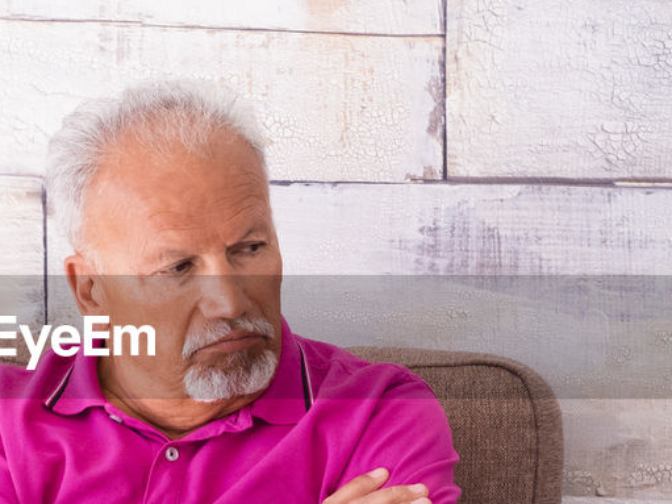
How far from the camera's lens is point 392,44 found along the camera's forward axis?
72.7 inches

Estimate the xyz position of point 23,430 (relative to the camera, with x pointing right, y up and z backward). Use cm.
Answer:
(-36, -20, -141)

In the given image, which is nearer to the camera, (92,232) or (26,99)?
(92,232)

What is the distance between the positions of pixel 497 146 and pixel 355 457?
0.61 m

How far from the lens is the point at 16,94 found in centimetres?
187

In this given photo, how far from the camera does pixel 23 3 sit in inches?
73.3

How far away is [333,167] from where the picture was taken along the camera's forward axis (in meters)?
1.86

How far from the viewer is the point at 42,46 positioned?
186 centimetres

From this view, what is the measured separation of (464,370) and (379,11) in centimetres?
54

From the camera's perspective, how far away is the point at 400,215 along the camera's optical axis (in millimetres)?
1859

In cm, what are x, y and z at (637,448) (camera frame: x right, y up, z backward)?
(43, -28, -186)

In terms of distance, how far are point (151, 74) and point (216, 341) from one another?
0.60m

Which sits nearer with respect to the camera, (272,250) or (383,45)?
(272,250)

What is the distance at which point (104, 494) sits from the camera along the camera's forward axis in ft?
4.60

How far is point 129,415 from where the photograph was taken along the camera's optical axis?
147cm

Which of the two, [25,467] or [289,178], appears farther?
[289,178]

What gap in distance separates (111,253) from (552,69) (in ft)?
2.42

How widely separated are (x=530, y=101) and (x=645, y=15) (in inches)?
7.6

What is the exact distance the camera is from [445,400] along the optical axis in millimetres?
1646

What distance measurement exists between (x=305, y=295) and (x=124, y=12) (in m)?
0.49

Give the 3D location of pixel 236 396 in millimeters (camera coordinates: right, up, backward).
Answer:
(-115, -166, -1441)
